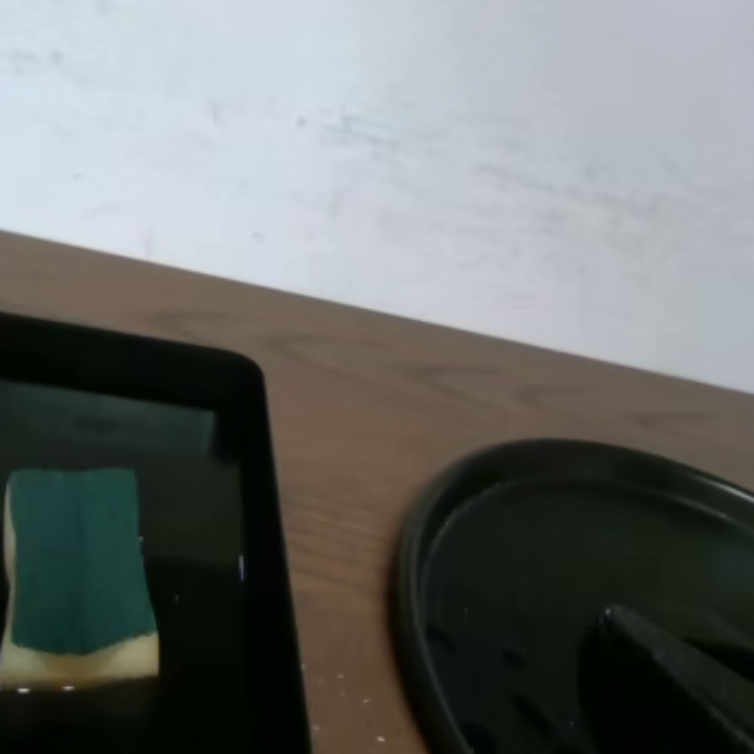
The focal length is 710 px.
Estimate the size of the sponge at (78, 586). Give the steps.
True size ≈ 8.8 cm
Edge pixels: (78, 472), (78, 687)
Size in pixels = 687 - 472 = 215 px
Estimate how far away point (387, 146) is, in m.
0.55
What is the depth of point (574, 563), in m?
0.39
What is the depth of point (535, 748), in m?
0.28
